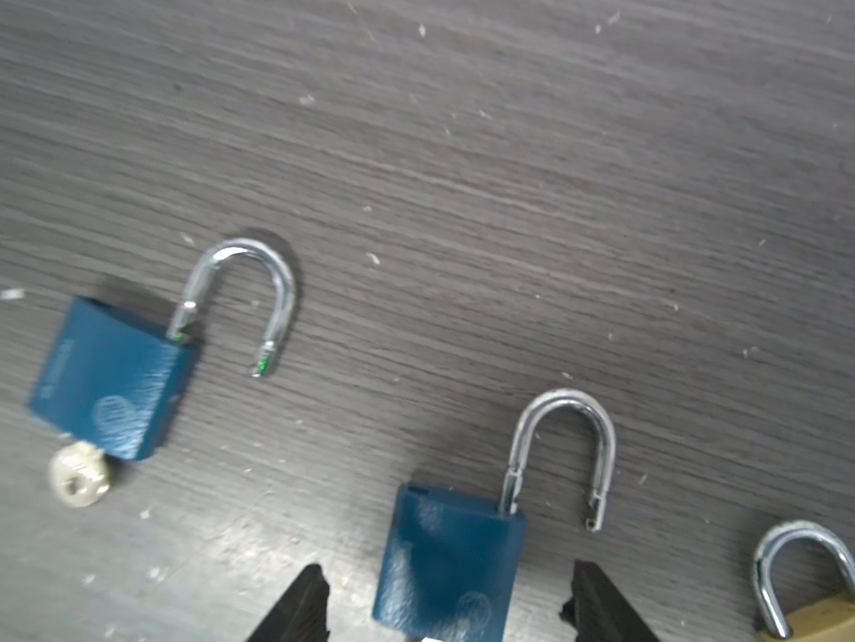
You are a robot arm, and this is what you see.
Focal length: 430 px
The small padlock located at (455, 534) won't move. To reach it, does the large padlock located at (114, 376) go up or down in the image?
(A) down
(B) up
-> (A)
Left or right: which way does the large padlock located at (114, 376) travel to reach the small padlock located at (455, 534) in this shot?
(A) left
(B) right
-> (B)
